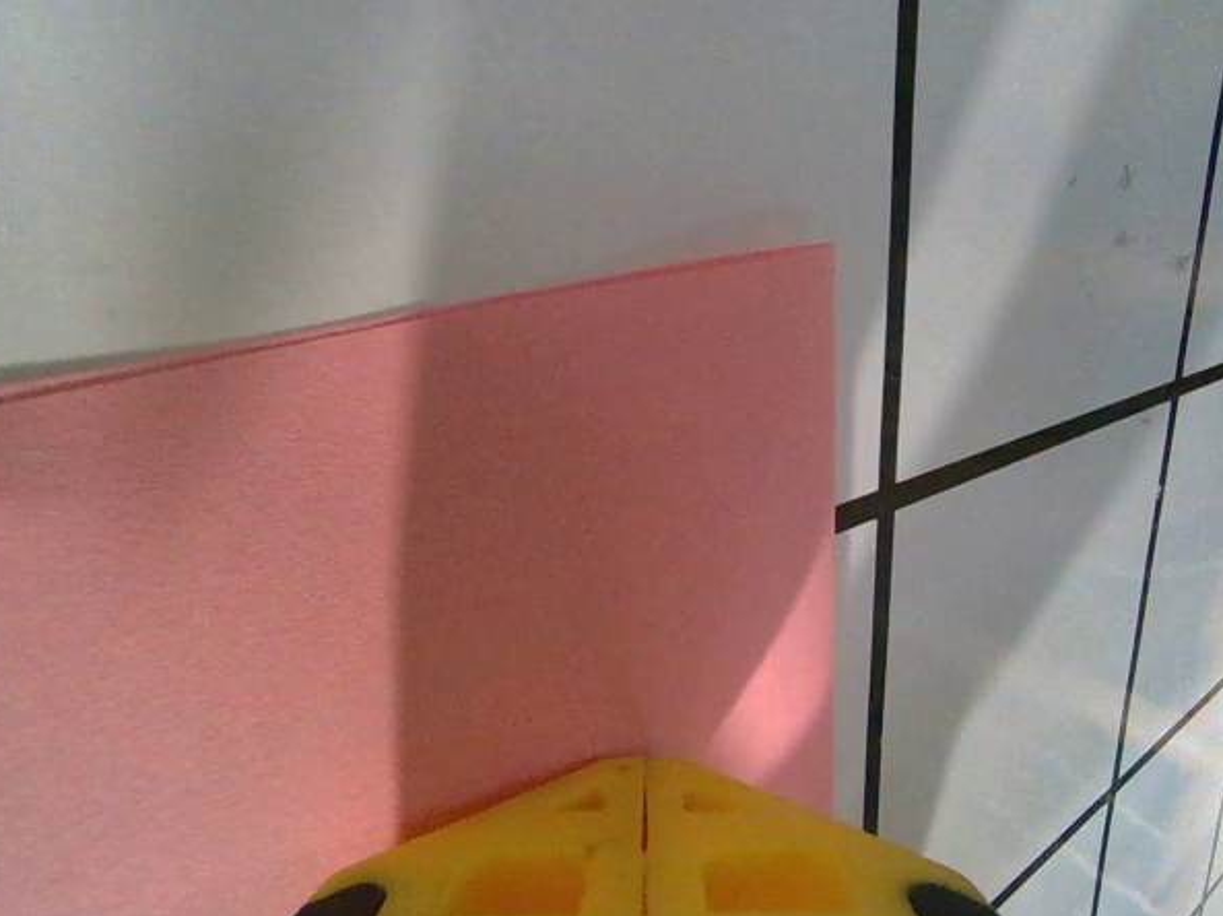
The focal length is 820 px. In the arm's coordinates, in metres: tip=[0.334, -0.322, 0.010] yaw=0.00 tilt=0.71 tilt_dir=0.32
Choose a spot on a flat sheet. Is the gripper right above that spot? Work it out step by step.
Flat sheet: pixel (384, 578)
Going straight down, the gripper lands at: (638, 796)
Error right in the image ~ -0.028 m
Error up in the image ~ 0.033 m
Image right, in the arm's axes = (cos(yaw), sin(yaw)) = (cos(0.00), sin(0.00)) = (1.000, 0.000)
Image up, in the arm's axes = (-sin(yaw), cos(yaw)) = (0.000, 1.000)
Move = error right * image right + error up * image up = -0.028 * (1.000, 0.000) + 0.033 * (0.000, 1.000) = (-0.028, 0.033) m
New position = tip + move = (0.334, -0.322) + (-0.028, 0.033) = (0.306, -0.289) m
Distance to move = sqrt((-0.028)**2 + 0.033**2) = 0.043 m
Lined up (within 0.02 m)? 0.043 >= 0.02, so no
